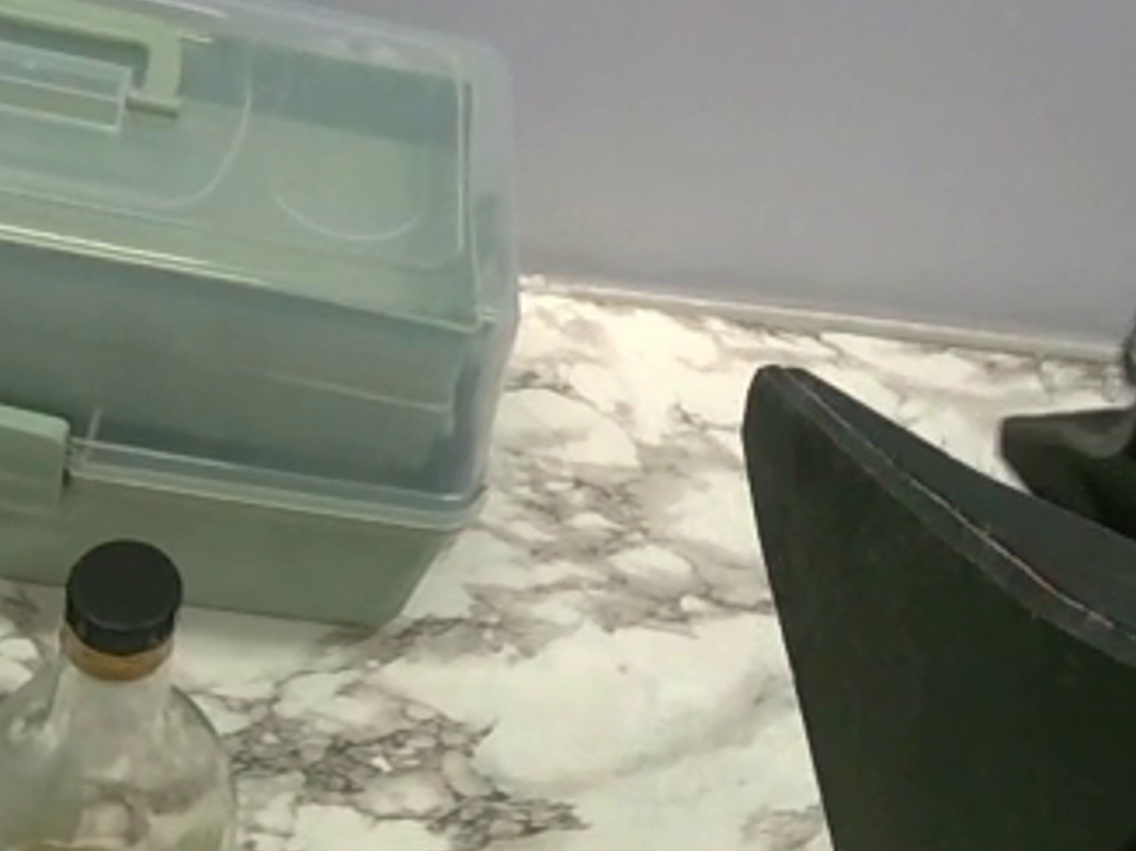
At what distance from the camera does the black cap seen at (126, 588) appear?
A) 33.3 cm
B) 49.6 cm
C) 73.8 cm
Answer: A
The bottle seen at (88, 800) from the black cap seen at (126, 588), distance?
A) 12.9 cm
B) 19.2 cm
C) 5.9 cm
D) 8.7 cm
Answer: D
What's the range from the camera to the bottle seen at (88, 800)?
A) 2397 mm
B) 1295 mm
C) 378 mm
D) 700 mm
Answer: C
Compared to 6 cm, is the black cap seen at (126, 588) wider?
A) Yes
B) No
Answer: B
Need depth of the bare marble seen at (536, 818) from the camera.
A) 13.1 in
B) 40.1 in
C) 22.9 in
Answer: C
